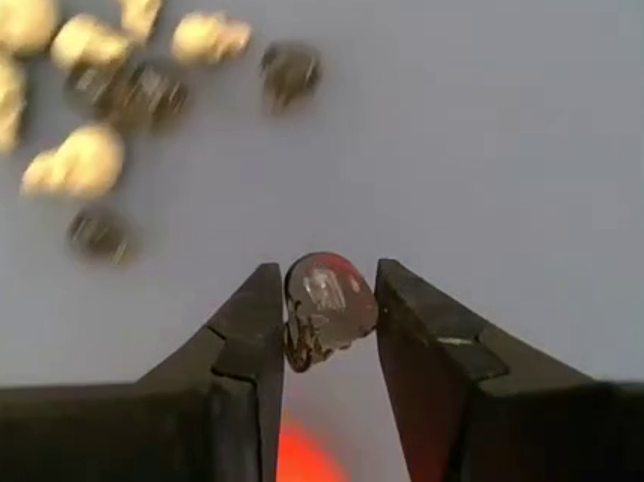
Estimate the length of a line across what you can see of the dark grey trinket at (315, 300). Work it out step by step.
Physical size: about 1.9 cm
Endpoints: (295, 262), (342, 348)
Size in the image = sqrt((342 - 295)^2 + (348 - 262)^2) = 98 px
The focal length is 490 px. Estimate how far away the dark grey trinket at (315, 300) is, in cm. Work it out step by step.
Depth = focal length * physical size / size in the image = 490 * 1.9 / 98 = 9.5 cm
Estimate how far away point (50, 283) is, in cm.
18.4
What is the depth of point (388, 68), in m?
0.18
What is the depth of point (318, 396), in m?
0.19
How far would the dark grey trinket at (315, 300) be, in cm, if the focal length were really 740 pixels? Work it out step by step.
Depth = focal length * physical size / size in the image = 740 * 1.9 / 98 = 14.3 cm
